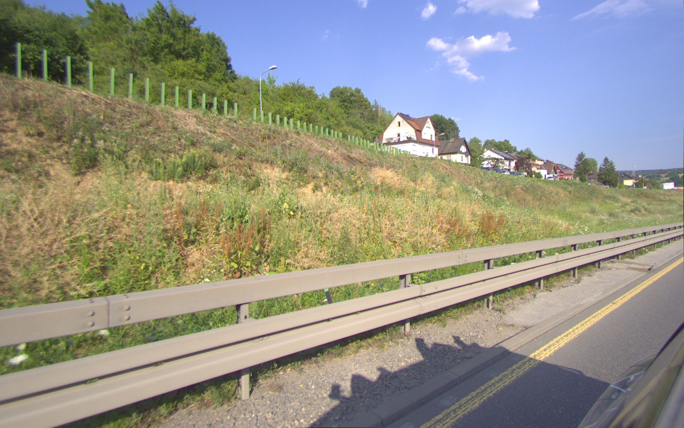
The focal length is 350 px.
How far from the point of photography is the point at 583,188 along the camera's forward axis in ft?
246

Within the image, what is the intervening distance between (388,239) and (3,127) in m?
8.95

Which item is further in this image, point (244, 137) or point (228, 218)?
point (244, 137)

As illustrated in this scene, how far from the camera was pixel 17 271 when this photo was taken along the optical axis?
3906mm

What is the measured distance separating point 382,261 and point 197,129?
813 cm

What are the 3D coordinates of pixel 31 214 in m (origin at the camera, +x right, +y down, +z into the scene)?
(-4.15, 0.06, 4.79)

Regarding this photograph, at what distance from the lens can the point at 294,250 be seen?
21.1ft

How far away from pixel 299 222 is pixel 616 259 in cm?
962

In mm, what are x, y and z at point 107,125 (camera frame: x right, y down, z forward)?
(-5695, -2022, 8765)

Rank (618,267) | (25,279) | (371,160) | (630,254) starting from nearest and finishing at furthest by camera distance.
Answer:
(25,279), (618,267), (630,254), (371,160)

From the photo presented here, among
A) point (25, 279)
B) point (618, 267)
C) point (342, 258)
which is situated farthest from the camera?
point (618, 267)

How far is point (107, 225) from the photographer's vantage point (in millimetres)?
5202

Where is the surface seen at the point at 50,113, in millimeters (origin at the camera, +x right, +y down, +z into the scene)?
(-6629, -2127, 8155)

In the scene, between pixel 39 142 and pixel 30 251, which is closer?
pixel 30 251

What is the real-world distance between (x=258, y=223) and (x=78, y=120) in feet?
18.0

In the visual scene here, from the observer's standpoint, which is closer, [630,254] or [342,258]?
[342,258]

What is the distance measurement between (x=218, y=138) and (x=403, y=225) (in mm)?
7341

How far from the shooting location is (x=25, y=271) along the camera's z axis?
151 inches

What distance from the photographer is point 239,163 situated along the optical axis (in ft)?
38.1

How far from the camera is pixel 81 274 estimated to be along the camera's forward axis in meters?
4.52

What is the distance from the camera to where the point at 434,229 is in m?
9.47

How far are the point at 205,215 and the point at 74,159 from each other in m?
4.46

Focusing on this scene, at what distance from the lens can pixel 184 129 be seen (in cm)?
1104
